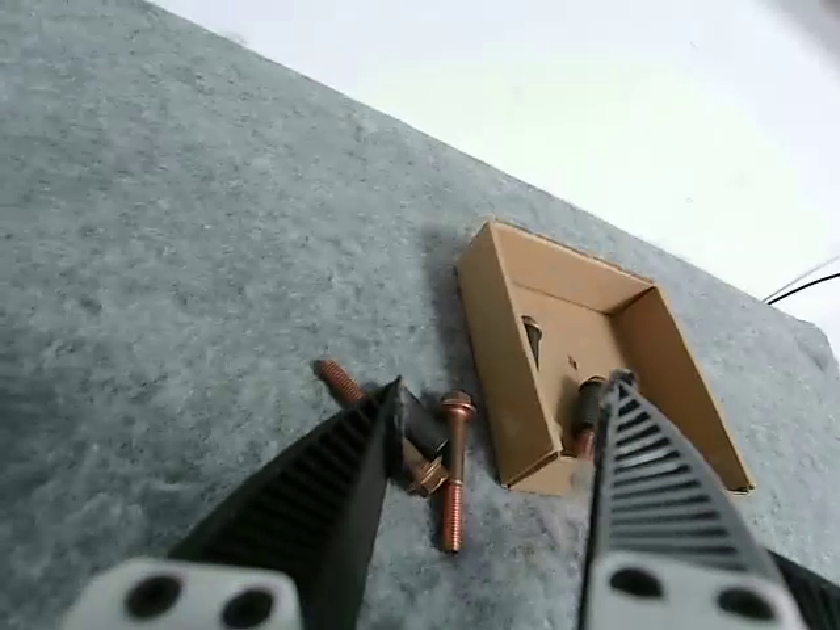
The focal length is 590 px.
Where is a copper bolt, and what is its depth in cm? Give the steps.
Position in the image: (456, 406)
Endpoints: (458, 391), (458, 551)
Size in pixels = 551 - 391 = 160 px
Actual size: about 7.4 cm
Depth = focal length * actual size / size in pixels = 590 * 7.4 / 160 = 27.3 cm
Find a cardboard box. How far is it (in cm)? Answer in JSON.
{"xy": [605, 318], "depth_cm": 43.8}
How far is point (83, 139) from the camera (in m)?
0.282
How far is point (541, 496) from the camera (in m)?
0.297
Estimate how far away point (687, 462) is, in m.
0.099
